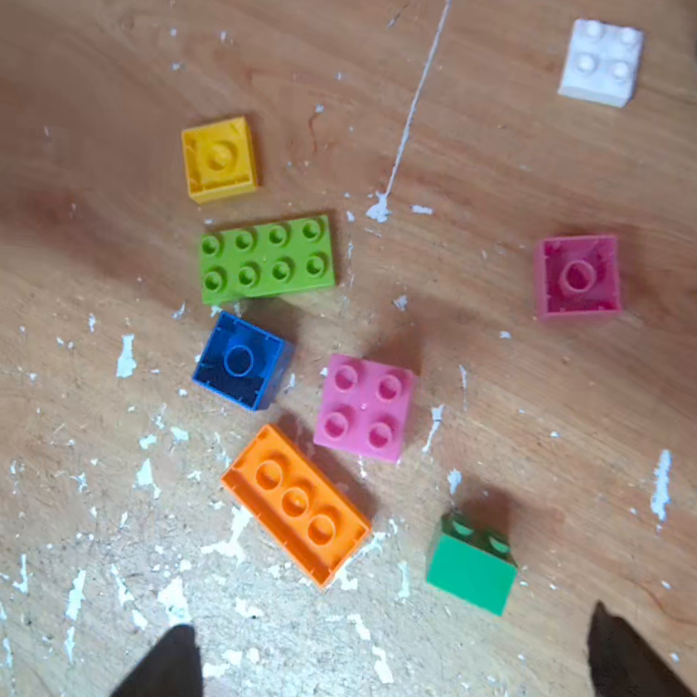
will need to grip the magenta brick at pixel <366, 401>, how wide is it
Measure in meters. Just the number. 0.032
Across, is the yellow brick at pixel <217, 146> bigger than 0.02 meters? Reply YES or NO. YES
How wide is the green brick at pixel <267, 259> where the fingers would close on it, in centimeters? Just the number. 3.2
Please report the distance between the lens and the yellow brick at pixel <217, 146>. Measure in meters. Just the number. 0.269
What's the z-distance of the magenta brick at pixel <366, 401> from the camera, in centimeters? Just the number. 20.4
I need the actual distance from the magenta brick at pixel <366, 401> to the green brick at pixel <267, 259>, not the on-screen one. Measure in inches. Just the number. 3.7
